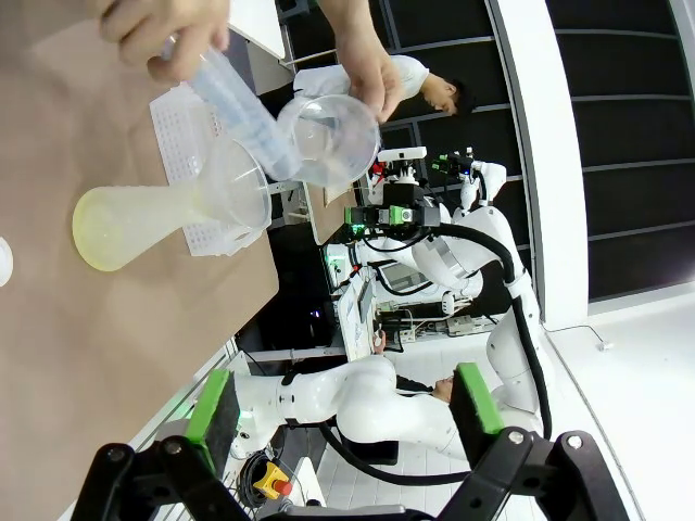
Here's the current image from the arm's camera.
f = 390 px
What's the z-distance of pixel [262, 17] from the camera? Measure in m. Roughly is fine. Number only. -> 1.10
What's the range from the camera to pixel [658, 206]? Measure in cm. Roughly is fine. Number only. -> 405
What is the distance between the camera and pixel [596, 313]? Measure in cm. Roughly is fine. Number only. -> 449
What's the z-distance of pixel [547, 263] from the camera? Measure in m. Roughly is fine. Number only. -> 4.50
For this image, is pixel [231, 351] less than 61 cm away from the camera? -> no
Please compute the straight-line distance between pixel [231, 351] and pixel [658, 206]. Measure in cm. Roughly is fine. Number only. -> 556
